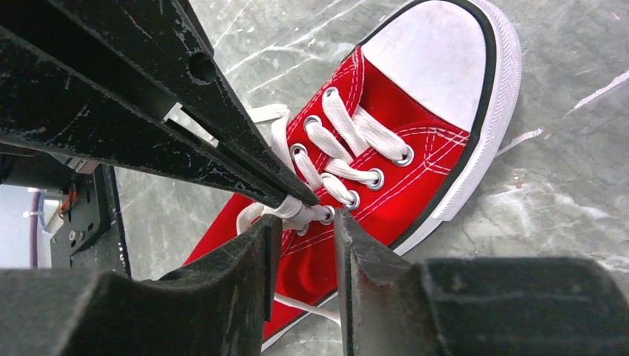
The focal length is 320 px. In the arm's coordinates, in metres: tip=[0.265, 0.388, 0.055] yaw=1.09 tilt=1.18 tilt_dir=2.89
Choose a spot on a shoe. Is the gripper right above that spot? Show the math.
Shoe: pixel (389, 142)
Going straight down, the gripper lands at: (307, 216)
Gap right in the image ≈ 0.040 m
Gap up in the image ≈ 0.029 m
Image right, in the arm's axes = (cos(yaw), sin(yaw)) = (cos(1.09), sin(1.09)) = (0.462, 0.887)
Image up, in the arm's axes = (-sin(yaw), cos(yaw)) = (-0.887, 0.462)
Move = gap right · image right + gap up · image up = 0.040 · (0.462, 0.887) + 0.029 · (-0.887, 0.462) = (-0.007, 0.049) m
New position = tip + move = (0.265, 0.388) + (-0.007, 0.049) = (0.258, 0.437) m
Distance to move = √((-0.007)² + 0.049²) = 0.049 m
Lined up (within 0.02 m)? 0.049 ≥ 0.02, so no
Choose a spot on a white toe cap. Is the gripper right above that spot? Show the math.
White toe cap: pixel (426, 51)
Going straight down, the gripper lands at: (307, 216)
Gap right in the image ≈ 0.060 m
Gap up in the image ≈ 0.065 m
Image right, in the arm's axes = (cos(yaw), sin(yaw)) = (cos(1.09), sin(1.09)) = (0.462, 0.887)
Image up, in the arm's axes = (-sin(yaw), cos(yaw)) = (-0.887, 0.462)
Move = gap right · image right + gap up · image up = 0.060 · (0.462, 0.887) + 0.065 · (-0.887, 0.462) = (-0.030, 0.083) m
New position = tip + move = (0.265, 0.388) + (-0.030, 0.083) = (0.235, 0.471) m
Distance to move = √((-0.030)² + 0.083²) = 0.088 m
Lined up (within 0.02 m)? 0.088 ≥ 0.02, so no
